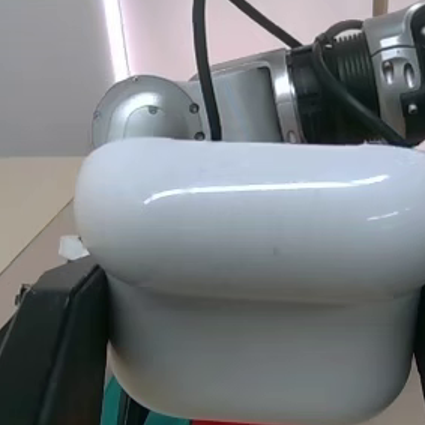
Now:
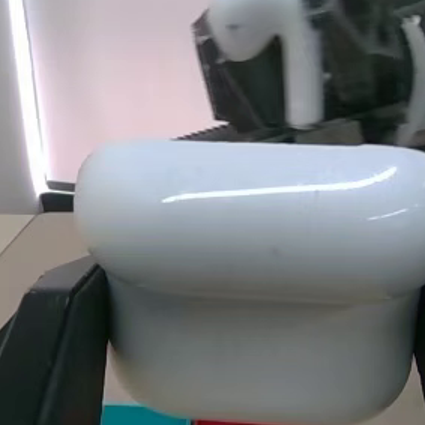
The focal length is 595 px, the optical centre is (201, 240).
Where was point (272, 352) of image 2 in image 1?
moved
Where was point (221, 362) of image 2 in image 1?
moved
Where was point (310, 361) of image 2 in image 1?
moved
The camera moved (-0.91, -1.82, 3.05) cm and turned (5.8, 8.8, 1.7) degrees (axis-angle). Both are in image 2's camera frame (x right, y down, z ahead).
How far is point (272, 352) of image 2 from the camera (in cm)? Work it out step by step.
In image 1: it moved, so can't triangulate
Estimated depth ≈ 9.3 cm
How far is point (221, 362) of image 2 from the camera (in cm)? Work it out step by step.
In image 1: it moved, so can't triangulate
Estimated depth ≈ 9.5 cm
